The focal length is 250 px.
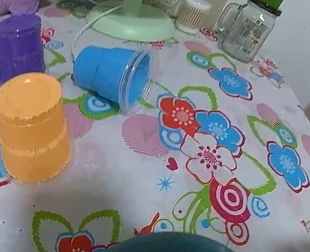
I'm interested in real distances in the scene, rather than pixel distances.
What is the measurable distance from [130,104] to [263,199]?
0.195 metres

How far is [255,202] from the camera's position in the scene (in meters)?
0.258

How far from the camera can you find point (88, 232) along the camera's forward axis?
19.0cm

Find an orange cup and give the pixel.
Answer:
(33, 128)

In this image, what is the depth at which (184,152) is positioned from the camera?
0.924ft

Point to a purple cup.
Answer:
(19,46)

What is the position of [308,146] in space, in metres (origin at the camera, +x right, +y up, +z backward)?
(0.261, -0.020, -0.377)

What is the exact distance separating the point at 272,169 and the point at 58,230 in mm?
267

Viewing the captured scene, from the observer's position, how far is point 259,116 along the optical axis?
0.378 meters

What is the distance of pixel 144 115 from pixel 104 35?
0.212m

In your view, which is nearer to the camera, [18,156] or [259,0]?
[18,156]

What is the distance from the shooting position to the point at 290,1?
0.527 metres

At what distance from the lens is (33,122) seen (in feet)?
0.534

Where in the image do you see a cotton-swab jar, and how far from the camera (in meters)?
(192, 15), 0.499 meters

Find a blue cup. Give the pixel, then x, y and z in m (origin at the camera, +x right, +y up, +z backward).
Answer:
(110, 74), at (-0.045, 0.055, -0.261)

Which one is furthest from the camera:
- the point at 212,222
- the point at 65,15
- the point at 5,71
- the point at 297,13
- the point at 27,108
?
the point at 297,13

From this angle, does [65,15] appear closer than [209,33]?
Yes

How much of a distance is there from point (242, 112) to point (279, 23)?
0.387 m

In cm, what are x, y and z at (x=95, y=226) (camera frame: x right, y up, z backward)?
(-5.1, -8.2, -19.5)

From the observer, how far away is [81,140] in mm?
254

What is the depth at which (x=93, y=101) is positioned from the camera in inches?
11.67
